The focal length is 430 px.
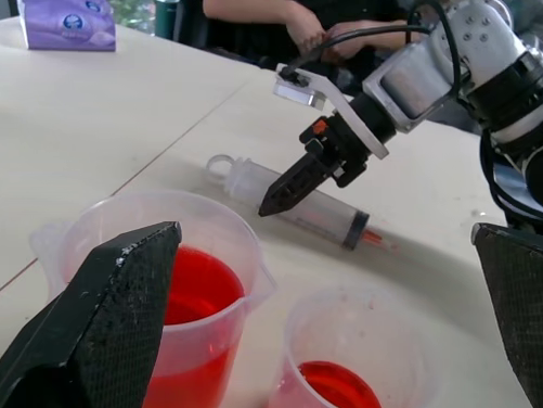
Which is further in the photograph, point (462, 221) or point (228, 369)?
point (462, 221)

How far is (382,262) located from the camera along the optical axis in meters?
0.361

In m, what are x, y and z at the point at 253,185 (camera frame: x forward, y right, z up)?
(0.402, -0.017, 0.018)

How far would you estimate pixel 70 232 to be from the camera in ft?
0.652

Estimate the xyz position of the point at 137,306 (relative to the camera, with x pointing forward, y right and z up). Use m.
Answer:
(0.076, -0.024, -0.018)

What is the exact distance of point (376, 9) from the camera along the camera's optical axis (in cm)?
106.3

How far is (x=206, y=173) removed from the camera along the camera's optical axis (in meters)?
0.432

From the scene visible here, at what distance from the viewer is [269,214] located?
38.3cm

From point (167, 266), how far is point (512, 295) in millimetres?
72

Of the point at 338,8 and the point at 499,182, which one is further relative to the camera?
the point at 338,8

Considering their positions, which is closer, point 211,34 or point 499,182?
point 499,182

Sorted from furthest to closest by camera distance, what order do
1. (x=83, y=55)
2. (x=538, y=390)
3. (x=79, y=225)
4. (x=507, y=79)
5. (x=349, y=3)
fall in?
(x=349, y=3) → (x=83, y=55) → (x=507, y=79) → (x=79, y=225) → (x=538, y=390)

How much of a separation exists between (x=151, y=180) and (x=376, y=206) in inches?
8.80

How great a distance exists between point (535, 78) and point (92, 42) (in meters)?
0.574

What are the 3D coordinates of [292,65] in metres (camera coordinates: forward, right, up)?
(0.346, 0.017, 0.112)

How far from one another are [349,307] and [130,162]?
0.263 meters

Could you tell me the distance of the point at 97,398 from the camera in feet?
0.204

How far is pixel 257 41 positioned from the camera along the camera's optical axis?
3.648ft

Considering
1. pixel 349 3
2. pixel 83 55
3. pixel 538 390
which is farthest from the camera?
pixel 349 3

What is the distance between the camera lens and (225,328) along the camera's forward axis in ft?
0.630

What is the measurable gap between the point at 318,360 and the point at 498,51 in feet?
0.804

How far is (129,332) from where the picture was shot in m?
0.073

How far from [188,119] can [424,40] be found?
30.1 cm
